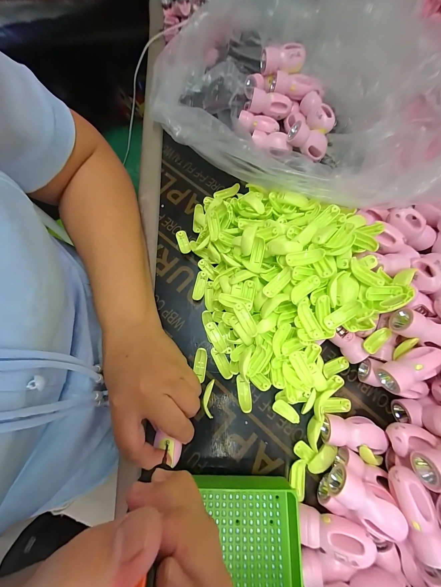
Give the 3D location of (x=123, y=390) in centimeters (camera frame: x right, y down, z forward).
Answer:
(-9.0, 9.0, 21.3)

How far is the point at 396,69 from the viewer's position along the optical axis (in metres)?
0.29

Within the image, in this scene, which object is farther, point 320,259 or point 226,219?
point 226,219

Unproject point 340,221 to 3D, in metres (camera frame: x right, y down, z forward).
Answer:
(0.140, -0.085, 0.270)

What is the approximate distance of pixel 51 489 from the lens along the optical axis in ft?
0.78

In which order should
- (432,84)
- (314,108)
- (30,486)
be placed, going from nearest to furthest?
(30,486) < (432,84) < (314,108)

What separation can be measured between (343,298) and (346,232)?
0.07 m

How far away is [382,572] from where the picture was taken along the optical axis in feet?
0.69

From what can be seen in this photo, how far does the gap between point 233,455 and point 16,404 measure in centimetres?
22.0

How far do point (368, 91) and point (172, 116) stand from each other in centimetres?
27.3

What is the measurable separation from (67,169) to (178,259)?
15.9 cm

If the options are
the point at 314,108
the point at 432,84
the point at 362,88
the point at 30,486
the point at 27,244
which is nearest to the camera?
the point at 27,244

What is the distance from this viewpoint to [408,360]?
241 mm

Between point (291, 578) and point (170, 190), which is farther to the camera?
point (170, 190)

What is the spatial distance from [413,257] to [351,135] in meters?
0.21

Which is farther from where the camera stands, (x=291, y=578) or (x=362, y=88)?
(x=362, y=88)

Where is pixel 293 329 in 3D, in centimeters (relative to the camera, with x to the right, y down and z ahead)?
(8.6, 4.3, 27.4)

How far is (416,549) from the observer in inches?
7.99

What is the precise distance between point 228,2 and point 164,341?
50.4cm

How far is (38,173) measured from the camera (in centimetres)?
21.3

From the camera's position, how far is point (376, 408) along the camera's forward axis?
277 mm

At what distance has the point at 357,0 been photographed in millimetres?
298

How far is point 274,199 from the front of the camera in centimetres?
30.6
